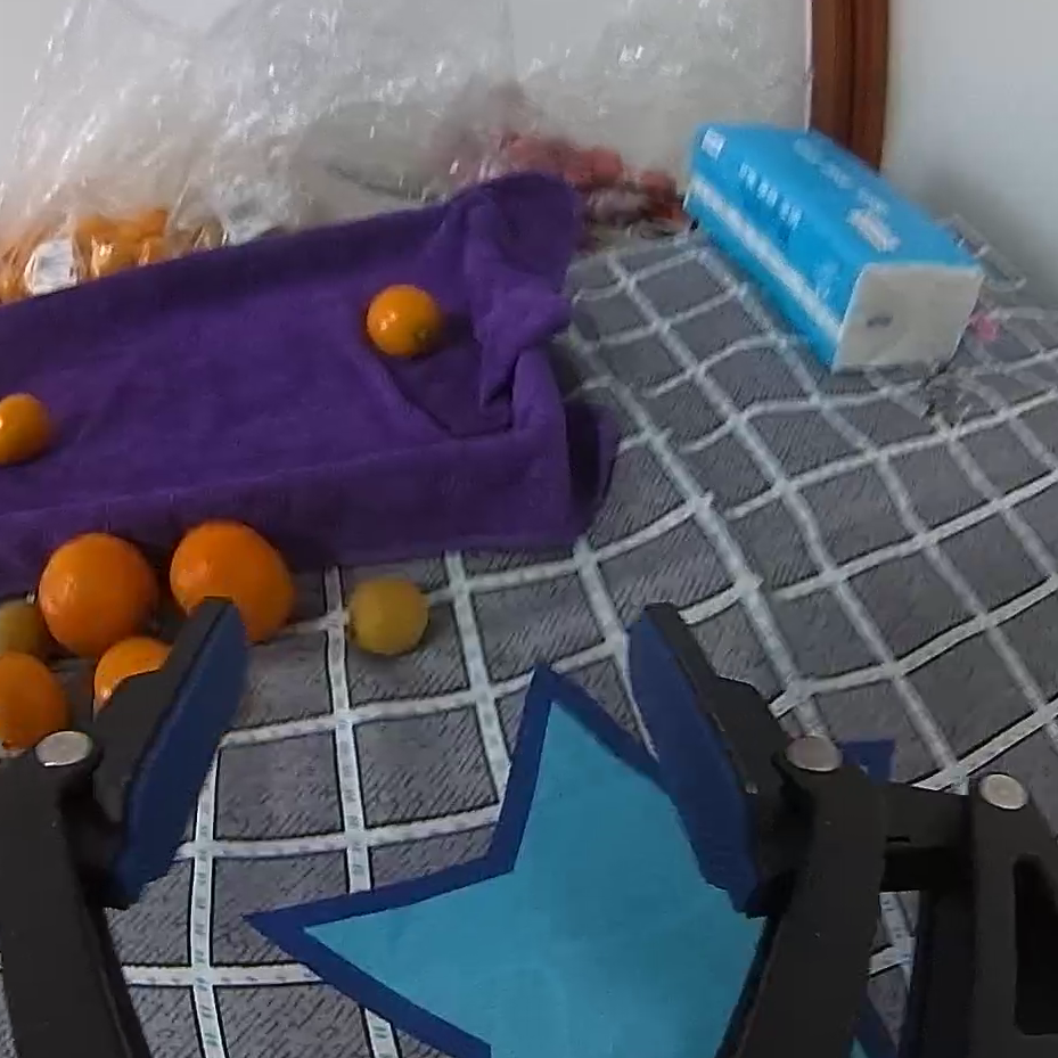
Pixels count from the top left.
Is the blue tissue pack's center x pixel coordinate greater than the dull yellow-green small fruit located at (387,609)'s?
Answer: yes
If the blue tissue pack is tapped gently on its left side as the camera sees it, so it shifts a bit, are the dull yellow-green small fruit located at (387,609) and the blue tissue pack closer together or further apart afterwards?
Answer: further apart
In a top-to-bottom list of what's in the photo, would the blue tissue pack be placed ahead of the dull yellow-green small fruit located at (387,609)?
Answer: yes
Using top-left origin pixel coordinates, which of the blue tissue pack or the dull yellow-green small fruit located at (387,609) has the minimum vertical coordinate?
Answer: the blue tissue pack
